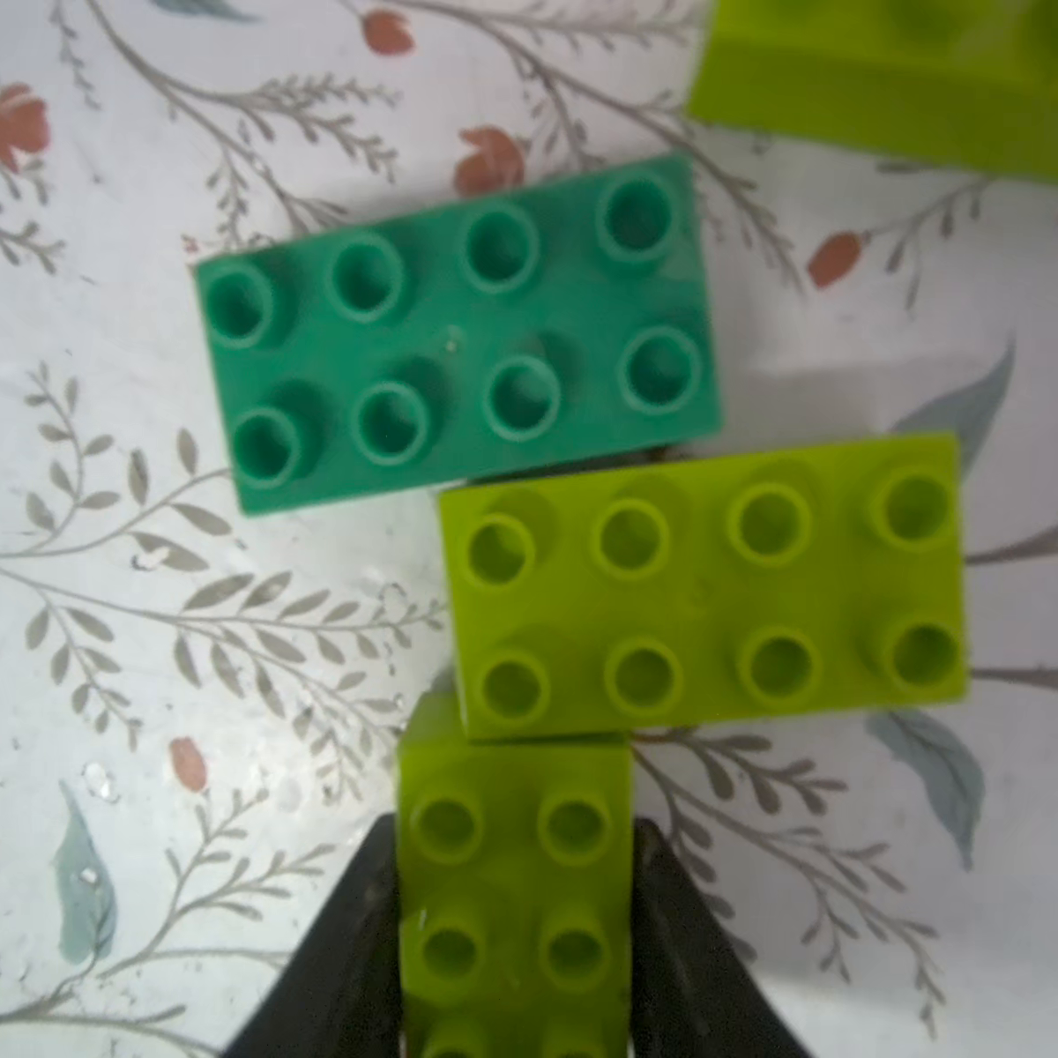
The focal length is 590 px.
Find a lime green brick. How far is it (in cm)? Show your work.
Location: (510, 925)
Edge pixels: (398, 876), (631, 876)
Size in pixels = 631 − 398 = 233 px
Actual size ≈ 3.0 cm
Distance from the camera = focal length × actual size / size in pixels = 590 × 3.0 / 233 = 7.6 cm
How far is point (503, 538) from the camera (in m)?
0.076
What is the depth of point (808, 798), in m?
0.095
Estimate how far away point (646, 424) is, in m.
0.073
